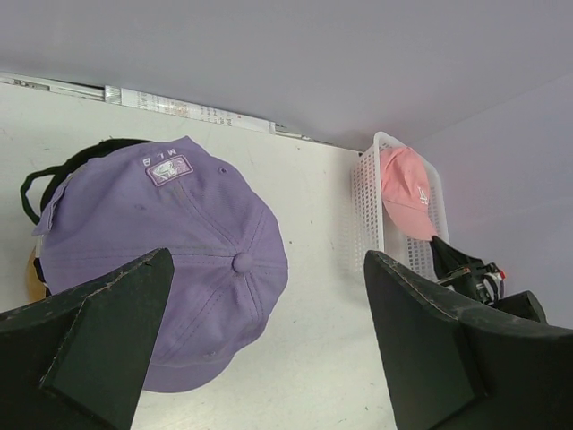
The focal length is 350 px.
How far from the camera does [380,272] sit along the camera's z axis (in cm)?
12.9

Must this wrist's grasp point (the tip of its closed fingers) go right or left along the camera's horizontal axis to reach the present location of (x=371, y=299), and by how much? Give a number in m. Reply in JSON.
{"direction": "right", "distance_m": 0.042}

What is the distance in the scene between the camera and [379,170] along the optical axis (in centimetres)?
72.2

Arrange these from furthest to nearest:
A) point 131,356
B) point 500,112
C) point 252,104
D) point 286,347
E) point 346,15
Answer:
1. point 500,112
2. point 252,104
3. point 286,347
4. point 346,15
5. point 131,356

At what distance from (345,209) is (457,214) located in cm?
30.0

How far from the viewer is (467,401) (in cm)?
7.0

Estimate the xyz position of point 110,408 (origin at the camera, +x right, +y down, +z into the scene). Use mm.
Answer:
(-47, 53, 98)

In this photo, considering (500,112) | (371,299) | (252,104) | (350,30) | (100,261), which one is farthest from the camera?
(500,112)

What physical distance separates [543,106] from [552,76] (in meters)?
0.06

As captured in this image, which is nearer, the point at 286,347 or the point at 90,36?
the point at 90,36

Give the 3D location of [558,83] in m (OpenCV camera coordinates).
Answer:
(0.565, -0.273, 0.705)

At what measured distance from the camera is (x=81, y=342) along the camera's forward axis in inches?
3.26

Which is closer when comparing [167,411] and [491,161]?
[167,411]

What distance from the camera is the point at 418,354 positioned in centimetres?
9.3

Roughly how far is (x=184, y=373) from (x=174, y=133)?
14.63 inches

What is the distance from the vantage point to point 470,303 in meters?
0.09

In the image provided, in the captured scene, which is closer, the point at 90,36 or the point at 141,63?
the point at 90,36

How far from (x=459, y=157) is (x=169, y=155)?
0.80 meters

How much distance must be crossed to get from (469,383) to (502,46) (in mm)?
695

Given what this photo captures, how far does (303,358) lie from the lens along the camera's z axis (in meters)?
0.60

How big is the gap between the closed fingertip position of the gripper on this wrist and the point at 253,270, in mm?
105

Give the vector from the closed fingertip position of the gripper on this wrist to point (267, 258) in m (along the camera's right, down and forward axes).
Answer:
(-0.004, 0.013, 0.111)

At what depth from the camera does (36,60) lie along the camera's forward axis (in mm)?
449

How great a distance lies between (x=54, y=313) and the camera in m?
0.08

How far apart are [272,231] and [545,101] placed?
29.86 inches

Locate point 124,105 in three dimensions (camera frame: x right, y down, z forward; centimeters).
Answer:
(-23.6, -17.2, 53.1)

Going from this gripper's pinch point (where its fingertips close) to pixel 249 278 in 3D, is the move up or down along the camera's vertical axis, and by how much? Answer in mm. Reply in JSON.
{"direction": "down", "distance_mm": 26}
